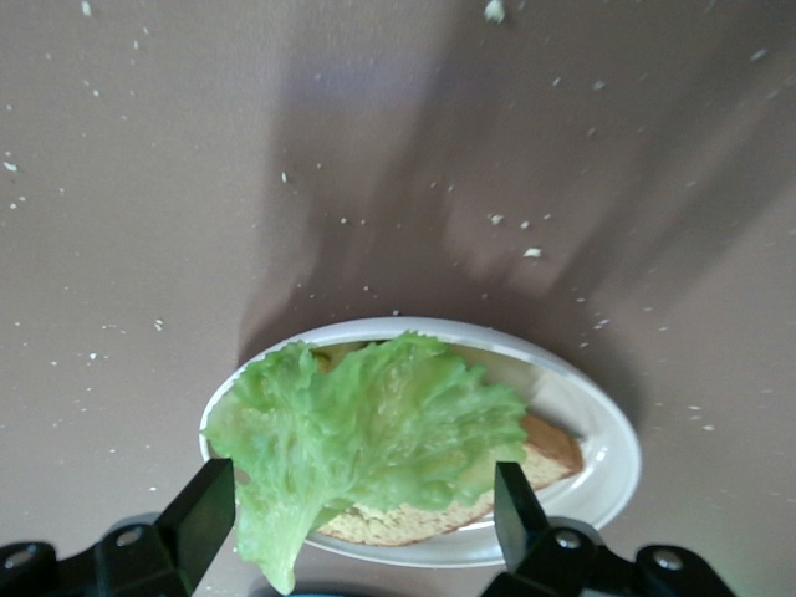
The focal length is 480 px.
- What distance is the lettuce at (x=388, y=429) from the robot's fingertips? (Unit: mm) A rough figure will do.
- ~17 millimeters
